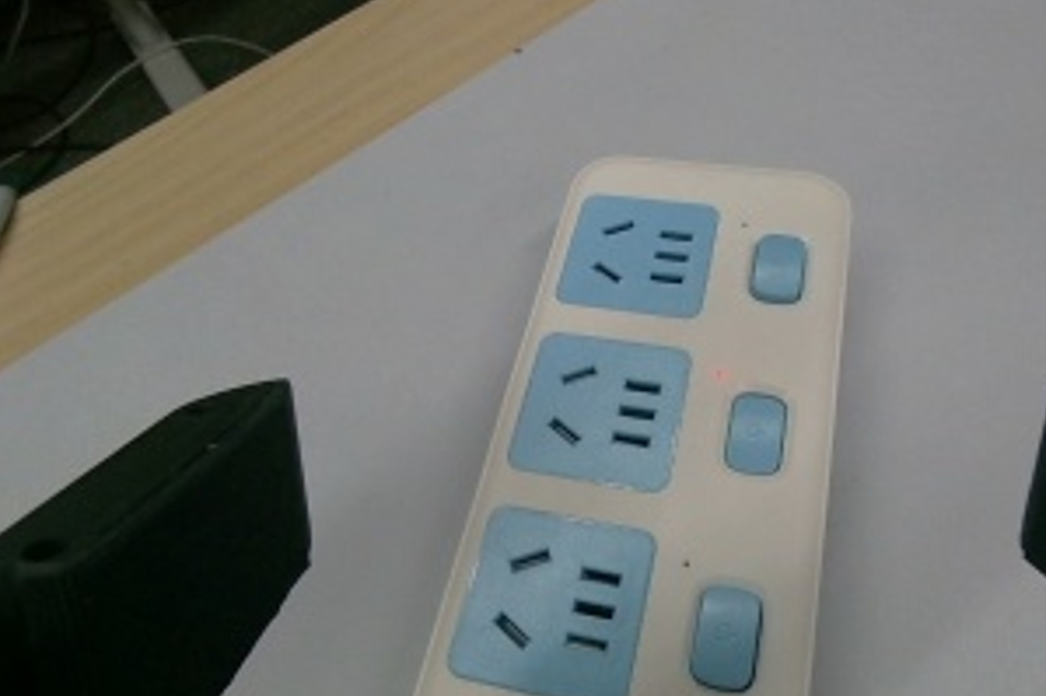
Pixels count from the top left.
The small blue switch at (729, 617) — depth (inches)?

5

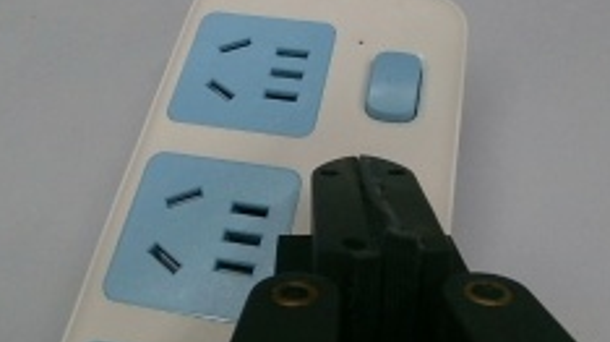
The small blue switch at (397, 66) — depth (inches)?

5

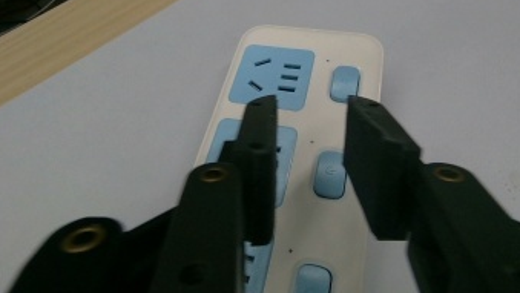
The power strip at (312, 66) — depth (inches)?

6

